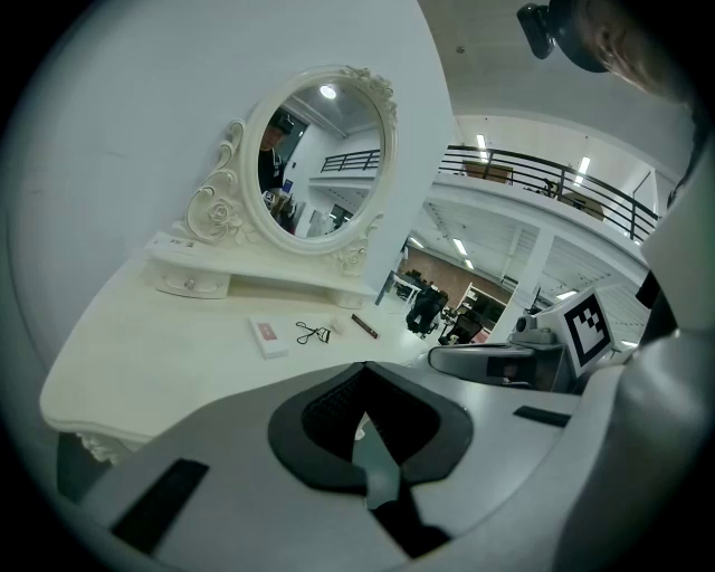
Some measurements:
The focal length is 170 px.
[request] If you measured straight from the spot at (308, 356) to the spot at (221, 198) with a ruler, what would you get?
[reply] 0.443 m or so.
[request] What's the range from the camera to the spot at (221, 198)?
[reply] About 0.332 m from the camera.
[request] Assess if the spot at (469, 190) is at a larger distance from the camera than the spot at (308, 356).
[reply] yep
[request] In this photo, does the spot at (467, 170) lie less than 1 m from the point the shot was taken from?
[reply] nope
